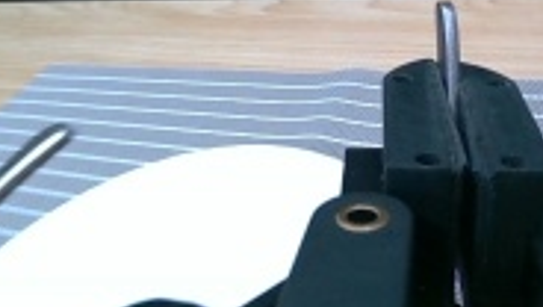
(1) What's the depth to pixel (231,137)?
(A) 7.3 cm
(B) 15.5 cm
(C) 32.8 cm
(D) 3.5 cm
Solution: C
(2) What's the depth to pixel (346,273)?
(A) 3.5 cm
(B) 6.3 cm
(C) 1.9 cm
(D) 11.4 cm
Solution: B
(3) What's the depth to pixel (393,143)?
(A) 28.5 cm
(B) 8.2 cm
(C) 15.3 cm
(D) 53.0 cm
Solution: B
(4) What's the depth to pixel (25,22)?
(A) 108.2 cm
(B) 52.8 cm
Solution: B
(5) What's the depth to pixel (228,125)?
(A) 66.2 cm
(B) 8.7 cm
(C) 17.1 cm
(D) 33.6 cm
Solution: D
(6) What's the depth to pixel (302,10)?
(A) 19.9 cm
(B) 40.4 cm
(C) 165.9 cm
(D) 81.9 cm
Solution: B
